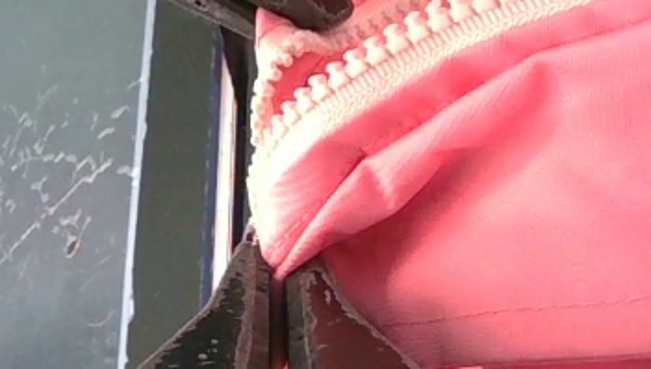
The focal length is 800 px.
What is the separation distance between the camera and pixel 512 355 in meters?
0.12

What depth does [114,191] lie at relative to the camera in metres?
0.40

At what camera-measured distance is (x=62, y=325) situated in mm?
408

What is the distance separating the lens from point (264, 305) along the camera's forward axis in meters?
0.11

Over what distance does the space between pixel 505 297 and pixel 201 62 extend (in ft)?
0.88

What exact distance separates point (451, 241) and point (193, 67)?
0.873ft

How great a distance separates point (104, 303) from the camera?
0.38m

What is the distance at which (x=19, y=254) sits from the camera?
474 mm

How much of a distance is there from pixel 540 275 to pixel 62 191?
37.6 centimetres

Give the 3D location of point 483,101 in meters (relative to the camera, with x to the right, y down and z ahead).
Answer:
(0.022, -0.012, 0.115)

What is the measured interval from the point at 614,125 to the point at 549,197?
0.01 m

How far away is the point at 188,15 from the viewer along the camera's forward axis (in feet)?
1.26

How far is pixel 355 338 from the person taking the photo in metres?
0.10

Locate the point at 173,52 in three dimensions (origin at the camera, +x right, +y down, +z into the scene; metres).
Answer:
(-0.075, -0.064, 0.385)

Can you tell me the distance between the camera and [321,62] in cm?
15.4

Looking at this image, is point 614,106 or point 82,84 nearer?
point 614,106

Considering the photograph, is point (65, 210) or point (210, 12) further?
point (65, 210)

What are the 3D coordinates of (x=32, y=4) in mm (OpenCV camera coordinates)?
(-214, -131, 567)

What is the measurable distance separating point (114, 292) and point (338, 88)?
286mm

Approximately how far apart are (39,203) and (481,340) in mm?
400

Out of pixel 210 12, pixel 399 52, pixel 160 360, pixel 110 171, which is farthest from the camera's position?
pixel 110 171

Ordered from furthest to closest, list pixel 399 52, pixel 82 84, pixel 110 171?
1. pixel 82 84
2. pixel 110 171
3. pixel 399 52
